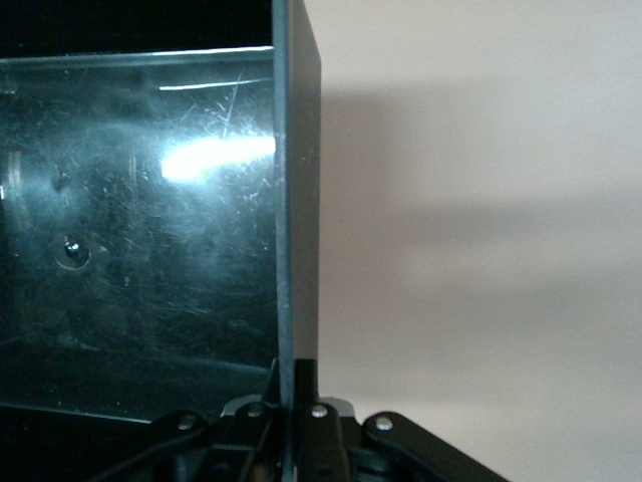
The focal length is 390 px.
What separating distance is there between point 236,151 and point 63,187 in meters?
0.114

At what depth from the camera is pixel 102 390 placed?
0.798ft

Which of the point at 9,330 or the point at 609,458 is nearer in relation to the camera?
the point at 9,330

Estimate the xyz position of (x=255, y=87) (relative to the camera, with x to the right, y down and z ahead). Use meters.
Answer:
(-0.037, -0.085, 0.212)

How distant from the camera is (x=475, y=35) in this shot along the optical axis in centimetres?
27.3

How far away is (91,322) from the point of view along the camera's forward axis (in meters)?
0.253

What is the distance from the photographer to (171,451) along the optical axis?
101mm

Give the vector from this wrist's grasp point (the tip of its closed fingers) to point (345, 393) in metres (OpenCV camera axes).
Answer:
(0.031, 0.075, 0.184)

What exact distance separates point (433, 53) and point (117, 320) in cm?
28.5

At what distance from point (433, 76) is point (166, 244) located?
0.220m

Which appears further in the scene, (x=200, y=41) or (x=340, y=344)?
(x=340, y=344)

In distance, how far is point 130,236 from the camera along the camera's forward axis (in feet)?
0.780

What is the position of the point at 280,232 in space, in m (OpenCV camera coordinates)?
(-0.013, -0.003, 0.118)

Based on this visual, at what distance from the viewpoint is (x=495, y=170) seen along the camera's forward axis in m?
0.292

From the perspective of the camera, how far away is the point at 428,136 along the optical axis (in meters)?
0.292

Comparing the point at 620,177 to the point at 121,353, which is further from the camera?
the point at 620,177

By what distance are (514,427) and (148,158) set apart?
360 mm

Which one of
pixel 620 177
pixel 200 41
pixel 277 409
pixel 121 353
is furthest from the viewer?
pixel 620 177

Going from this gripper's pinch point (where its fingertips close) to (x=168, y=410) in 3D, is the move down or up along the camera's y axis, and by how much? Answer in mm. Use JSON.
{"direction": "down", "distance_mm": 41}

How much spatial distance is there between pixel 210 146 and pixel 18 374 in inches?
7.86

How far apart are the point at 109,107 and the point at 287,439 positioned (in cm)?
20.7

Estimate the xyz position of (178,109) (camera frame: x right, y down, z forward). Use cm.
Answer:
(-8.3, -7.5, 21.9)

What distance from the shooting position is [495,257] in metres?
0.306

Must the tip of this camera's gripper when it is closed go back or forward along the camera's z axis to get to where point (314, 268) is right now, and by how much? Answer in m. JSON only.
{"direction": "forward", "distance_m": 0.020}

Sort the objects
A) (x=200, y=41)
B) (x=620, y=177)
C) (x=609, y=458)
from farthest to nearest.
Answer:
(x=609, y=458) → (x=620, y=177) → (x=200, y=41)

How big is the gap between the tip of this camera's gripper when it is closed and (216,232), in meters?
0.108

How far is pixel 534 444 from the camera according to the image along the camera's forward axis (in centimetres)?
33.9
